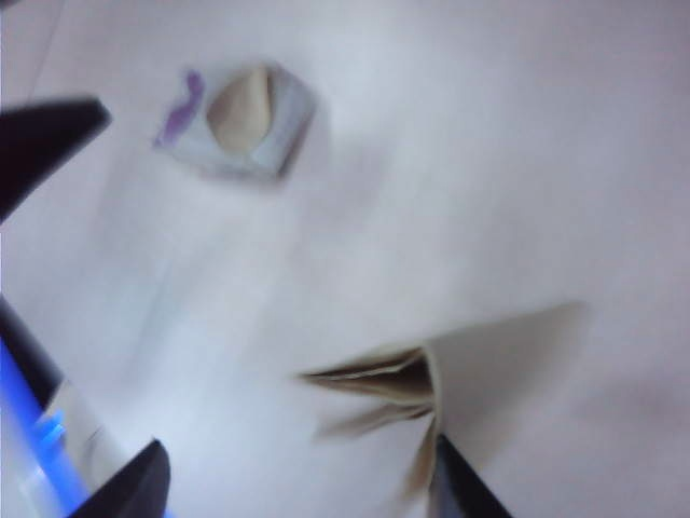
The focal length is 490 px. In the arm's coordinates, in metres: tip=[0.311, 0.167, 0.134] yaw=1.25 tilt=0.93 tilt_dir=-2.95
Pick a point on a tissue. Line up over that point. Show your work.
Tissue: at (431, 378)
Spot straight below the gripper: (483, 415)
Offset right in the picture: about -0.019 m
Offset up in the picture: about 0.013 m
Picture right, in the arm's axes = (cos(yaw), sin(yaw)) = (cos(1.25), sin(1.25)) = (0.315, 0.949)
Picture up, in the arm's axes = (-sin(yaw), cos(yaw)) = (-0.949, 0.315)
Move = offset right * picture right + offset up * picture up = -0.019 * (0.315, 0.949) + 0.013 * (-0.949, 0.315) = (-0.018, -0.014) m
Target = tip + move = (0.311, 0.167) + (-0.018, -0.014) = (0.293, 0.153) m
Distance to move = sqrt((-0.018)^2 + (-0.014)^2) = 0.023 m
Lined up already (within 0.02 m)? 0.023 >= 0.02, so no
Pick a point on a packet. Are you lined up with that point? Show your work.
Packet: at (238, 121)
Spot straight below the gripper: (483, 415)
Offset right in the picture: about -0.110 m
Offset up in the picture: about 0.133 m
Picture right, in the arm's axes = (cos(yaw), sin(yaw)) = (cos(1.25), sin(1.25)) = (0.315, 0.949)
Picture up, in the arm's axes = (-sin(yaw), cos(yaw)) = (-0.949, 0.315)
Move = offset right * picture right + offset up * picture up = -0.110 * (0.315, 0.949) + 0.133 * (-0.949, 0.315) = (-0.161, -0.062) m
Target = tip + move = (0.311, 0.167) + (-0.161, -0.062) = (0.150, 0.105) m
Distance to move = sqrt((-0.161)^2 + (-0.062)^2) = 0.173 m
Lined up (within 0.02 m)? 0.173 >= 0.02, so no
